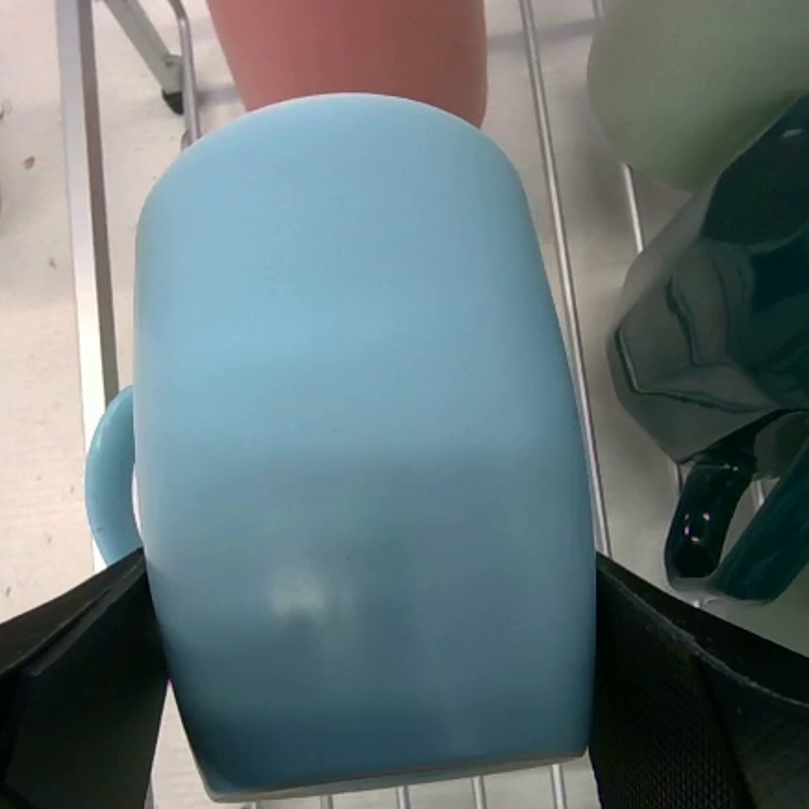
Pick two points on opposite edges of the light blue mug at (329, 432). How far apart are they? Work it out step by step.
Actual size: about 10.4 cm
Opposite edges: (285, 105), (377, 785)
Apparent size = sqrt((377 - 285)^2 + (785 - 105)^2) = 686 px
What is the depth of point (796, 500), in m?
0.145
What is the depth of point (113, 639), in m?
0.105
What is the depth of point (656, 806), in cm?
9.3
